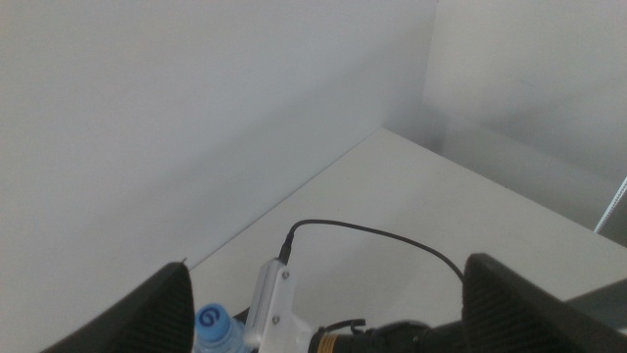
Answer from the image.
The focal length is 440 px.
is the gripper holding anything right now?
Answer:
No, nothing appears to be held between the fingers.
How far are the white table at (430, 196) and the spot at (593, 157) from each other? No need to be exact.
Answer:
0.29 m
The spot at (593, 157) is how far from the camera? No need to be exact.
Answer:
0.77 m
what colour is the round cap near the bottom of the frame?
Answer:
Blue
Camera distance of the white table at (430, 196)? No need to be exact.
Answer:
0.75 m
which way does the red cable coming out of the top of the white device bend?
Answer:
The cable is black, not red, and it bends over to the right.
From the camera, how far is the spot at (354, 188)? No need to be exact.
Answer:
0.79 m
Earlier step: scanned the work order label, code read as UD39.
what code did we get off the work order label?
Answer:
The work order label code was UD39.
